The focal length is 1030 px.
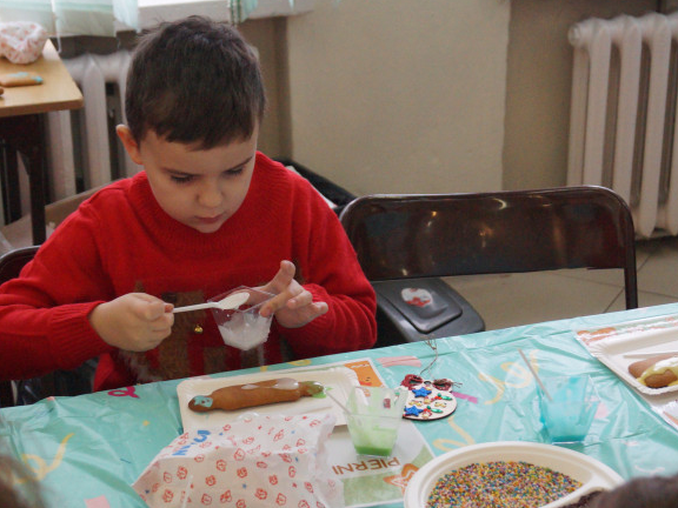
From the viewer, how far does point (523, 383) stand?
1290 mm

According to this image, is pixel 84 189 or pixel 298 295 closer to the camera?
pixel 298 295

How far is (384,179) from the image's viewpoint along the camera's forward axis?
116 inches

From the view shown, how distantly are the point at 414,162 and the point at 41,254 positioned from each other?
1.64 metres

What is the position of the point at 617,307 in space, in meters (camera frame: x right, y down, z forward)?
(0.82, 0.16, 3.02)

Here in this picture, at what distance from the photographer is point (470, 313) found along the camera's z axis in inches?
88.2

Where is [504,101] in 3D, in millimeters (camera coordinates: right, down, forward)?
(483, -445, 3001)

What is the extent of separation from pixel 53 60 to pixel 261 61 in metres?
0.61

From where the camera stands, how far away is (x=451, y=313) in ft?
7.35

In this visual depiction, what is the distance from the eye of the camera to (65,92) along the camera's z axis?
220 centimetres

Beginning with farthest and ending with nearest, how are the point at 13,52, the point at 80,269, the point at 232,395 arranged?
the point at 13,52
the point at 80,269
the point at 232,395

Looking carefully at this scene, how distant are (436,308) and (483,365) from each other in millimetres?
932

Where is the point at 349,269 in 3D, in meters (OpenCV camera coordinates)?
(0.02, 0.02, 1.58)

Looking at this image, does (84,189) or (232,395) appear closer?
(232,395)

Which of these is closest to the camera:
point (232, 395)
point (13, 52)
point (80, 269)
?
point (232, 395)

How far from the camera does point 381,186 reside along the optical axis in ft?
9.72

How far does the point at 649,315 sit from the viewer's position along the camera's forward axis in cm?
146

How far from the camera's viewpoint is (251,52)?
146 cm

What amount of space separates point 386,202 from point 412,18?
4.02 feet

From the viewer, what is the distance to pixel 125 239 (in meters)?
1.50

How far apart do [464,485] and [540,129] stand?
2.25 m

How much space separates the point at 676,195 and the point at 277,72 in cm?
132

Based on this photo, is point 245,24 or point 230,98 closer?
point 230,98
